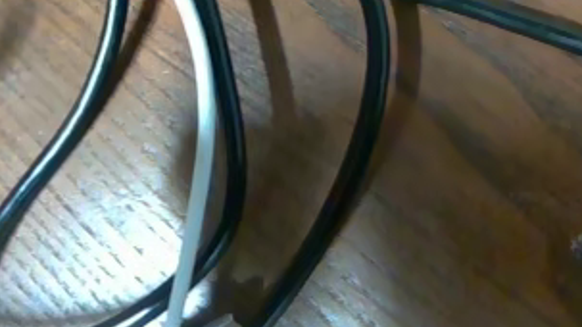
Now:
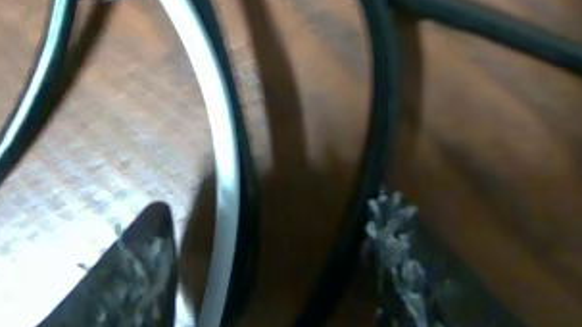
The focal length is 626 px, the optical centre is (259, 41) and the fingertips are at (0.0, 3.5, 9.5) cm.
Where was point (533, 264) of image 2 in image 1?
[500, 198]
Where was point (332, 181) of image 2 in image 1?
[331, 136]
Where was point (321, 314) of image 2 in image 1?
[324, 240]
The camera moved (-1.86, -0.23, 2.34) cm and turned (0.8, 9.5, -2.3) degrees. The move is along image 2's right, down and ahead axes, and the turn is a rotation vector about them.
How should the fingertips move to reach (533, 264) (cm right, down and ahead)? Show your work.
In image 1: (500, 198)
Lens distortion: small
Corrected for the turn = (500, 198) rotated by (-0.8, -9.5, 2.3) degrees = (381, 207)
Parallax in x = 381 − 533 = -152 px
Pixels from centre = 381 − 259 = 122 px
Depth = (focal length × move right − pixels from centre × move ahead) / parallax = (626 × (-1.86) − 122 × 2.34) / (-152) = (-1164.36 − 285.48) / (-152) = -1449.84 / (-152) = 9.5 cm
Right of the camera = (x − centre x) × depth / focal length = (533 − 259) × 9.5 / 626 = 4.2 cm
Down from the camera = (y − centre y) × depth / focal length = (264 − 41) × 9.5 / 626 = 3.4 cm
Offset = (right, down, depth) − fingertips = (4.2, 3.4, 9.5) − (0.0, 3.5, 9.5) = (4.2, -0.1, 0.0) cm
Between the fingers? maybe
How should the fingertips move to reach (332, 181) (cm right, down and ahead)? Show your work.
In image 1: (331, 136)
Lens distortion: small
Corrected for the turn = (331, 136) rotated by (-0.8, -9.5, 2.3) degrees = (223, 145)
Parallax in x = 223 − 332 = -109 px
Pixels from centre = 223 − 259 = -36 px
Depth = (focal length × move right − pixels from centre × move ahead) / parallax = (626 × (-1.86) − (-36) × 2.34) / (-109) = (-1164.36 − (-84.24)) / (-109) = -1080.12 / (-109) = 9.9 cm
Right of the camera = (x − centre x) × depth / focal length = (332 − 259) × 9.9 / 626 = 1.2 cm
Down from the camera = (y − centre y) × depth / focal length = (181 − 41) × 9.9 / 626 = 2.2 cm
Offset = (right, down, depth) − fingertips = (1.2, 2.2, 9.9) − (0.0, 3.5, 9.5) = (1.2, -1.3, 0.4) cm
Between the fingers? maybe
